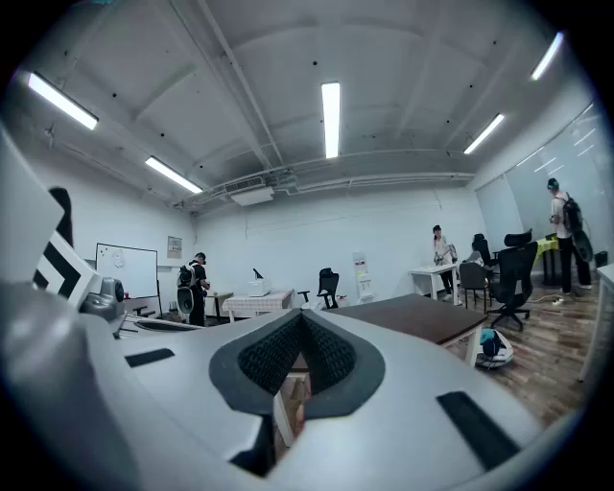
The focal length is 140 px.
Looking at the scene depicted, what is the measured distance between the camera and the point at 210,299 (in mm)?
3172

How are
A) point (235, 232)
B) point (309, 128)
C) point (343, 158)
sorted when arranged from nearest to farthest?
point (309, 128) < point (343, 158) < point (235, 232)

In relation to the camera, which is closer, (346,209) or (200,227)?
(346,209)

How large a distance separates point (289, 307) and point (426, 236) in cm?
351.0

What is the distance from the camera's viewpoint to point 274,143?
7.633ft

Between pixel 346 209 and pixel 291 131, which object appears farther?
pixel 346 209

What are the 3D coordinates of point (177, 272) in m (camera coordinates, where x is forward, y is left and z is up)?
(2.983, 3.239, -0.819)

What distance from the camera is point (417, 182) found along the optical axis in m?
3.000

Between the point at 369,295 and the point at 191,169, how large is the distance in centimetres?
453.8

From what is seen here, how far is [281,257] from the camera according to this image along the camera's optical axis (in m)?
3.188

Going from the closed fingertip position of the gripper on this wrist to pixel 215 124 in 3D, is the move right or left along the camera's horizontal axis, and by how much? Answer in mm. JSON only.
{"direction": "left", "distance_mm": 1405}

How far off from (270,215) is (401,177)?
312.9 cm

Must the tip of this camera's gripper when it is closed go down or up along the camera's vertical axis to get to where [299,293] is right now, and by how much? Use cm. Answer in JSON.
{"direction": "down", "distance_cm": 90.4}

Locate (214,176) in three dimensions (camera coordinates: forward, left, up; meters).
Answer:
(2.964, 2.107, 1.519)

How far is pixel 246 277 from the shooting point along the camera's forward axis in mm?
3239

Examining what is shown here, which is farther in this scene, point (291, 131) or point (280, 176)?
point (280, 176)

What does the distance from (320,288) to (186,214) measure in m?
4.109

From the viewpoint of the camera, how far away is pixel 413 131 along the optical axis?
237.9 cm

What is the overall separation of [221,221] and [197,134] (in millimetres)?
2266

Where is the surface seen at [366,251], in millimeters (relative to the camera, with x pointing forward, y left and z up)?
(2930, -1349, -229)

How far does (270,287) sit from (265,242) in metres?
1.125

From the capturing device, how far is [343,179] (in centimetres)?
268.6

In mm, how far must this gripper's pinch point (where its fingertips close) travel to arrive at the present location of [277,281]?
3162

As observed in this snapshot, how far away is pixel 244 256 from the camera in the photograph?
10.964 ft

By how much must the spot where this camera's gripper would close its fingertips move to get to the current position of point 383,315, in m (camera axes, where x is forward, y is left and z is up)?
(0.769, -0.565, -0.466)

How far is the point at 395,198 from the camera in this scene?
303.6cm

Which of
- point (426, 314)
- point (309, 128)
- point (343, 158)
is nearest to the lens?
point (426, 314)
